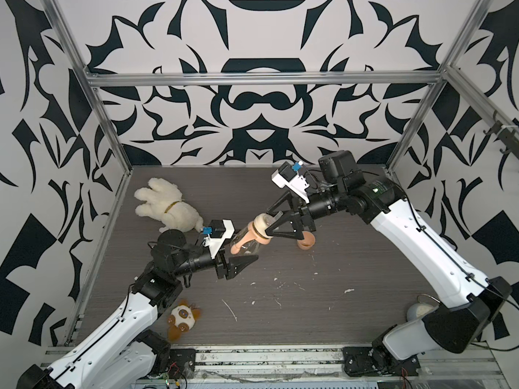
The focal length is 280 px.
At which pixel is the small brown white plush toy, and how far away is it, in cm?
(183, 318), 80.5 cm
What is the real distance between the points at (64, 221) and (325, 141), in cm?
100.2
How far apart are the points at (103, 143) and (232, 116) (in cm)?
51.6
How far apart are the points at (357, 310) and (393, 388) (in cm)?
20.3
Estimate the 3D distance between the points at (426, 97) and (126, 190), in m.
1.204
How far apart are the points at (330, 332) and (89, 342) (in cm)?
63.3
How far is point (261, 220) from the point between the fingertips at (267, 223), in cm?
1.7
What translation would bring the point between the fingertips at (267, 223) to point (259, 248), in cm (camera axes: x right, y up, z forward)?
-1.7, -6.3, 2.1
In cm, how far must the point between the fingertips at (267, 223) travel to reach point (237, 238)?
10.7
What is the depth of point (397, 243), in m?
0.490
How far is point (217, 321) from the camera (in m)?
0.829
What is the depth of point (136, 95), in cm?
100.6
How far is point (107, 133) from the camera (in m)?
1.097
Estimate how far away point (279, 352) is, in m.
0.782
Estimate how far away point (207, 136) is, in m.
1.143
